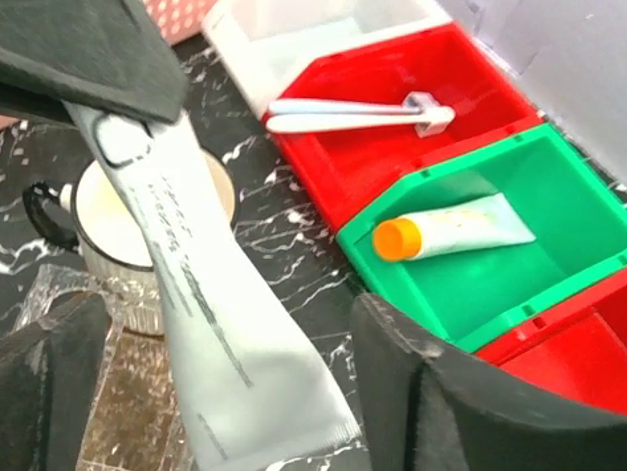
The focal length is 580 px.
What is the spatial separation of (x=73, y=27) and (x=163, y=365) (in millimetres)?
262

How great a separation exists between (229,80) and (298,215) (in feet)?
0.504

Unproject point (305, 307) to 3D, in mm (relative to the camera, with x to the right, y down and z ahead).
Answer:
(-7, 52, 420)

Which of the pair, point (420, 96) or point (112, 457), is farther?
point (420, 96)

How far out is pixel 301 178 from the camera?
0.444 m

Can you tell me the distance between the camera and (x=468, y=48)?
483mm

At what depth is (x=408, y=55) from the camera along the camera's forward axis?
19.06 inches

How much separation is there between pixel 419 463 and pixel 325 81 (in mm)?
397

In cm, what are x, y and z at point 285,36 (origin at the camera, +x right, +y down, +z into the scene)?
(-2.8, -19.3, 55.9)

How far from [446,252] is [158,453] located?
23.7 cm

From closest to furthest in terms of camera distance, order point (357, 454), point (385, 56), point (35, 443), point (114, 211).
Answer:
1. point (35, 443)
2. point (114, 211)
3. point (357, 454)
4. point (385, 56)

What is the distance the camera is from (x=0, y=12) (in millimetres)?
118

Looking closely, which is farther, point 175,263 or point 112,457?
point 112,457

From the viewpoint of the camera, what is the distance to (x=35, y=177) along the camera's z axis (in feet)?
1.406

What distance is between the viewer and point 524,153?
454 mm

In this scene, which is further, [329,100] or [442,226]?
[329,100]

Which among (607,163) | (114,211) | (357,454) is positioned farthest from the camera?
(607,163)

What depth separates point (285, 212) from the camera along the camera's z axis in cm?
45.9

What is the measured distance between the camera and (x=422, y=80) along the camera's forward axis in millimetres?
520

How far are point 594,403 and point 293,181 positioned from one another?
0.906ft

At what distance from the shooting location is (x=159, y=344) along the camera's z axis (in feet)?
1.156

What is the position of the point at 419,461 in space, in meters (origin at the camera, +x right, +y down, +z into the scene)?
(0.016, 0.035, 0.091)
